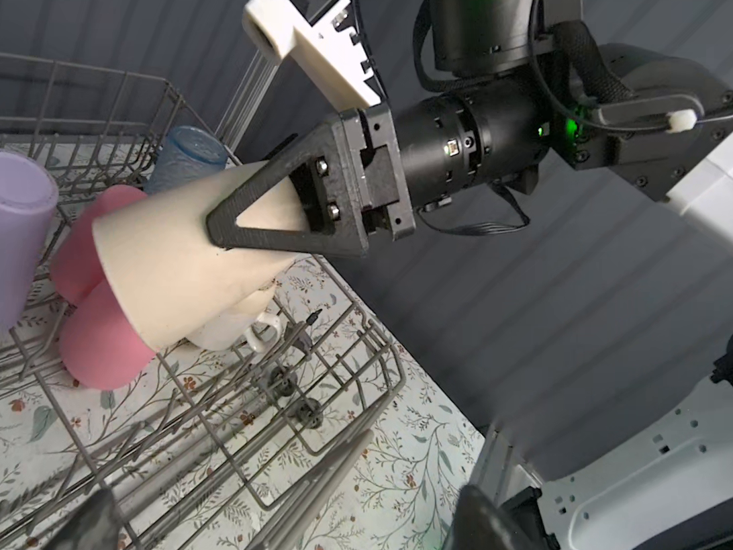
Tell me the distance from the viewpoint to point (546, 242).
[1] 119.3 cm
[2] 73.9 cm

2

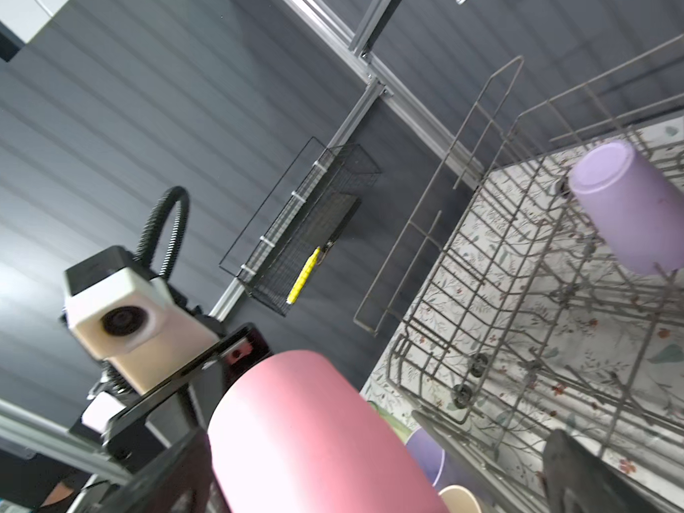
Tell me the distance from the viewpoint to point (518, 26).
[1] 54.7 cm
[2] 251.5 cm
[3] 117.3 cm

1

